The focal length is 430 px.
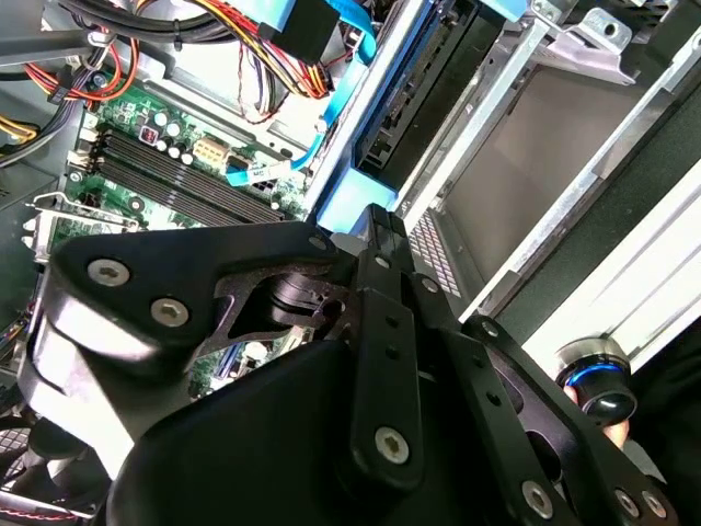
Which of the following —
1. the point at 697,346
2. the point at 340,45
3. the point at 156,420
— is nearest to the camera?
the point at 156,420

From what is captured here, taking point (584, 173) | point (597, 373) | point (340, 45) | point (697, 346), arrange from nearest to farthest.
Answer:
1. point (584, 173)
2. point (340, 45)
3. point (597, 373)
4. point (697, 346)

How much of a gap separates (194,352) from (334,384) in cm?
2.6

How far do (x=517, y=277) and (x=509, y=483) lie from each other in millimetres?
111

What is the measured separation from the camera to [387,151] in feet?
0.525

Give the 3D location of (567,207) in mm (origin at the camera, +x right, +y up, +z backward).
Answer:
(78, 19, -154)

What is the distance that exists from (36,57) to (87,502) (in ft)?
0.850

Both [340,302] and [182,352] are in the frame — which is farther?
[340,302]

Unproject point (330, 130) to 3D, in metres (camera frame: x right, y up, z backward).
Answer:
(-0.009, 0.062, -0.206)

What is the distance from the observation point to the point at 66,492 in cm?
27.3

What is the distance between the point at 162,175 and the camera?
11.83 inches

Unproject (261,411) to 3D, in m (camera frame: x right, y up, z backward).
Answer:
(-0.014, -0.024, -0.068)

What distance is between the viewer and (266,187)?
0.297 metres

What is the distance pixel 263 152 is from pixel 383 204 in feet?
0.540

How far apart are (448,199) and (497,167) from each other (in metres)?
0.058

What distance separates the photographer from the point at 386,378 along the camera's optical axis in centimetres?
7.7

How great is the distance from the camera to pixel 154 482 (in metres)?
0.052

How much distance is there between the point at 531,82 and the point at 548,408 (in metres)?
0.232

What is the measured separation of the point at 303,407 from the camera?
0.072 metres

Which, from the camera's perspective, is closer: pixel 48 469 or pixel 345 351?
pixel 345 351

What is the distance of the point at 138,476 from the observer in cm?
5.2

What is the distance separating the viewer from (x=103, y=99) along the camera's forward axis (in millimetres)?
260

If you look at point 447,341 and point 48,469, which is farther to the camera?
point 48,469
